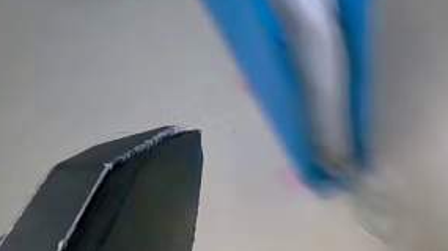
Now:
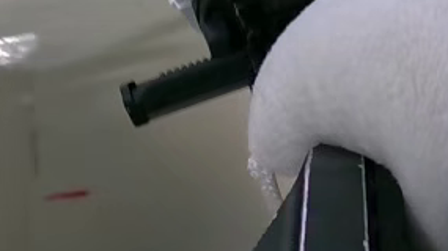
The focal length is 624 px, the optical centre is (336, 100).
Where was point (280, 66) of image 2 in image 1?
out of view
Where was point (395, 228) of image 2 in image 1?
on the gripper
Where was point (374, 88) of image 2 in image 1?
out of view
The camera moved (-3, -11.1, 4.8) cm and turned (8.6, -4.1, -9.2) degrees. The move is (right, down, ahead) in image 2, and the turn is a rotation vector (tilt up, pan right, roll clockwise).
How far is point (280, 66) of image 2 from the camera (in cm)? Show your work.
Same point in image 1: out of view, so can't triangulate
Estimated depth ≈ 9.0 cm
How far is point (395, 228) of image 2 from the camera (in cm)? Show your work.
Same point in image 1: it moves with the camera, so can't triangulate
Estimated depth ≈ 6.7 cm
